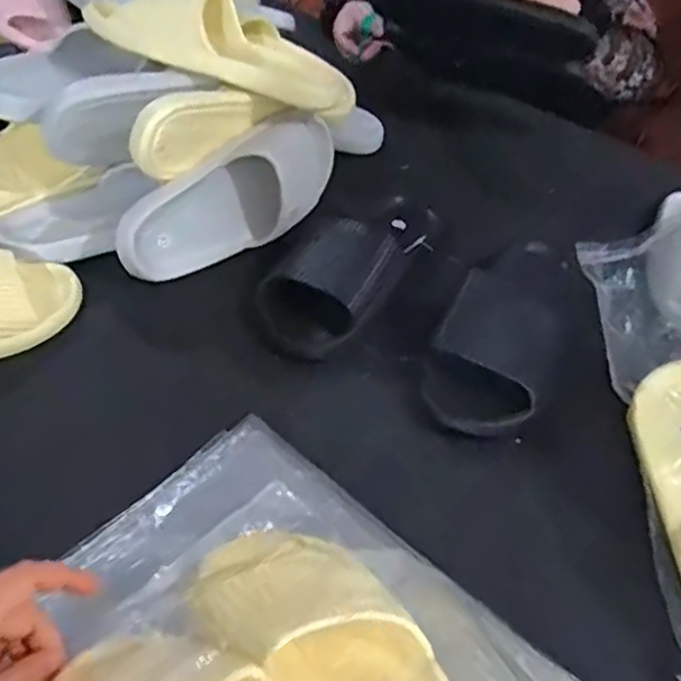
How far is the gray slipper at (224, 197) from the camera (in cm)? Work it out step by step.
Opposite edges: (124, 269), (331, 140)
True span across the view ~ 23.8 cm
Apparent span = sqrt((331 - 124)**2 + (269 - 140)**2) = 244 px
Focal length ~ 710 px
Depth = focal length * true span / apparent span = 710 * 23.8 / 244 = 69.3 cm
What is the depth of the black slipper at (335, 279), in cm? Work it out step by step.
Opposite edges: (272, 343), (415, 202)
True span across the view ~ 19.3 cm
Apparent span = sqrt((415 - 272)**2 + (343 - 202)**2) = 201 px
Depth = focal length * true span / apparent span = 710 * 19.3 / 201 = 68.2 cm
